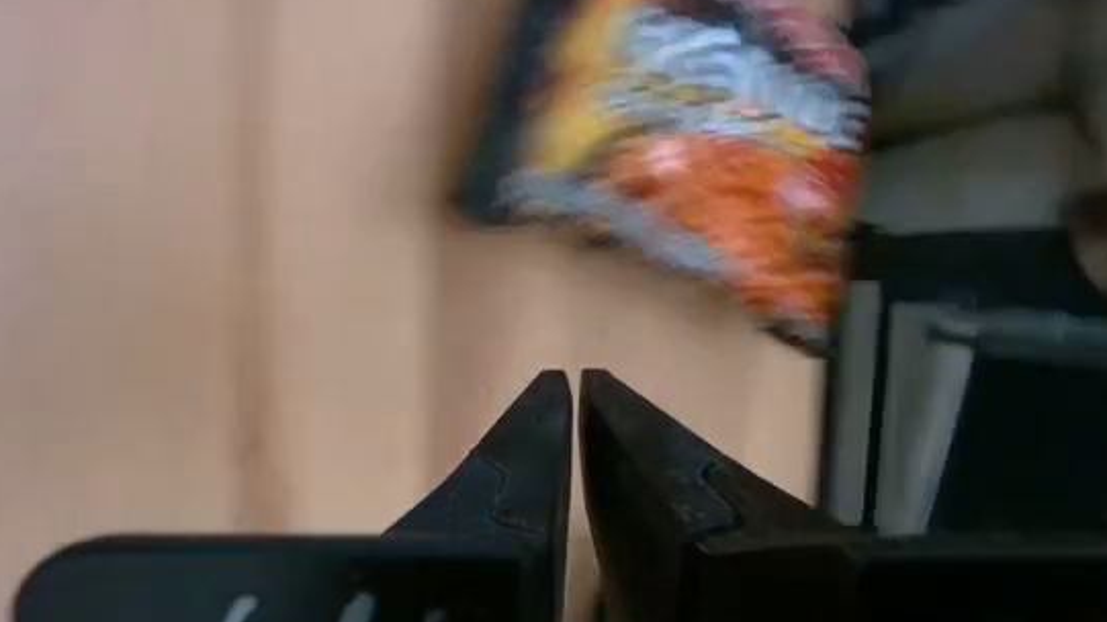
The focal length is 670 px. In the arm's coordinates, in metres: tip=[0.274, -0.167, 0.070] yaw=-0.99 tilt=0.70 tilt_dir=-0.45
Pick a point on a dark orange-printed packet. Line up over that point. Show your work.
Dark orange-printed packet: pixel (696, 105)
Spot straight below the gripper: (391, 367)
Gap right in the picture ≈ 0.076 m
Gap up in the picture ≈ 0.070 m
Picture right, in the arm's axes = (cos(yaw), sin(yaw)) = (cos(-0.99), sin(-0.99)) = (0.549, -0.836)
Picture up, in the arm's axes = (-sin(yaw), cos(yaw)) = (0.836, 0.549)
Move = gap right × picture right + gap up × picture up = 0.076 × (0.549, -0.836) + 0.070 × (0.836, 0.549) = (0.100, -0.025) m
Target = tip + move = (0.274, -0.167) + (0.100, -0.025) = (0.374, -0.192) m
Distance to move = √(0.100² + (-0.025)²) = 0.103 m
Lined up already (within 0.02 m)? 0.103 ≥ 0.02, so no
